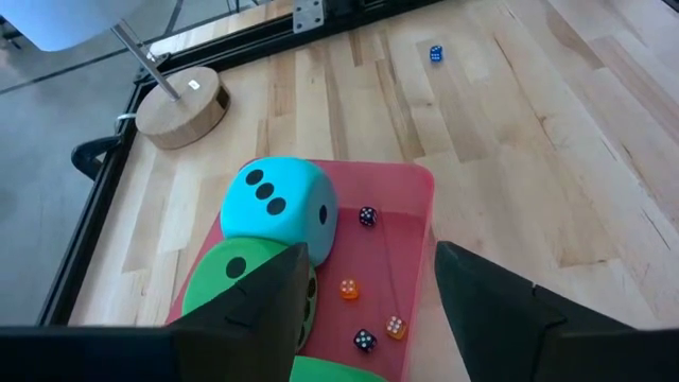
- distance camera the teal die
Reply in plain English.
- Measured from the camera, the teal die is 27.6 cm away.
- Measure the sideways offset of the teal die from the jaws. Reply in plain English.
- The arm's lateral step to align the jaws with the teal die is 6.1 cm left.
